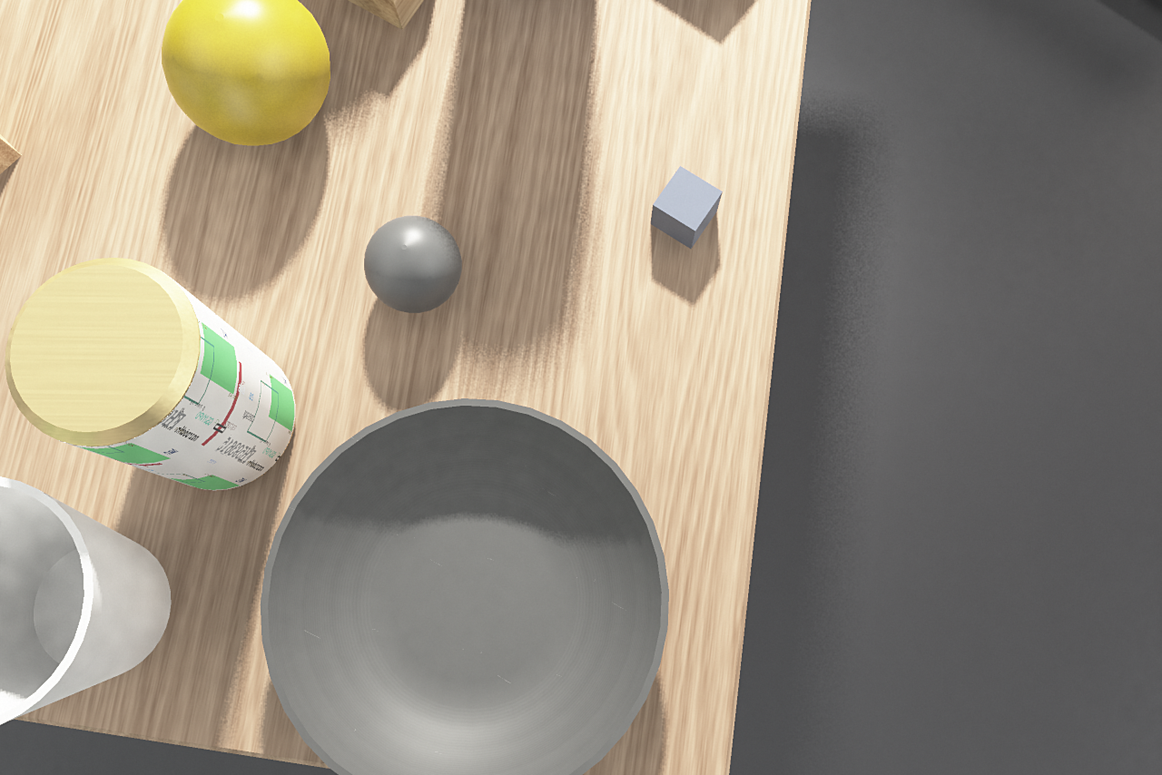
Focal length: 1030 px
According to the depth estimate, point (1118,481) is 134 cm from the camera.
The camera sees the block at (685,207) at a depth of 46 cm.
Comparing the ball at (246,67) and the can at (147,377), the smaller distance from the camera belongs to the can.
